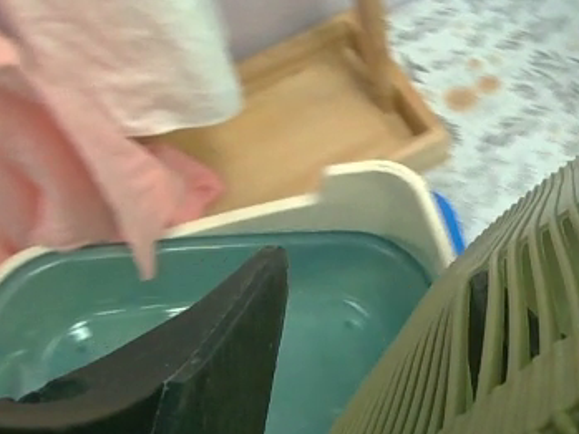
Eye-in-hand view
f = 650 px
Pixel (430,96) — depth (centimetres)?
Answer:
78.6 cm
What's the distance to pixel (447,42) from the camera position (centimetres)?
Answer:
82.1 cm
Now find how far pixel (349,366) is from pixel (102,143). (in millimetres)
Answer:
284 mm
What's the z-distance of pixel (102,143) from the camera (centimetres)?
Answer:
45.5 cm
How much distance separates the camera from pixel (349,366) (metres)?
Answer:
0.579 m
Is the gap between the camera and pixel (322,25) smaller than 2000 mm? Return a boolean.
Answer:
True
